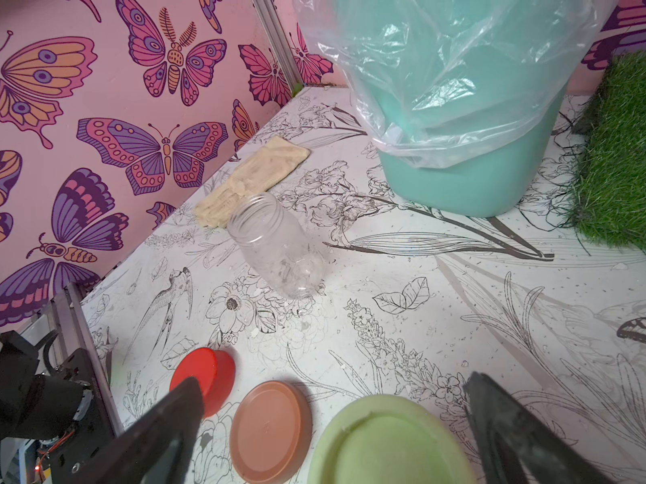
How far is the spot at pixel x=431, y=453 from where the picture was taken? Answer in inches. 5.2 inches
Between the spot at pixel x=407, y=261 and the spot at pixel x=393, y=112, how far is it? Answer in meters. 0.170 meters
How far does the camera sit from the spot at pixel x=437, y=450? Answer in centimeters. 13.1 centimeters
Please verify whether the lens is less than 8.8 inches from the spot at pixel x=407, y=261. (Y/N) N
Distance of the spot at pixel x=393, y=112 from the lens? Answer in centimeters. 23.8 centimeters
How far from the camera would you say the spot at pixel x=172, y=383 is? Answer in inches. 13.1 inches
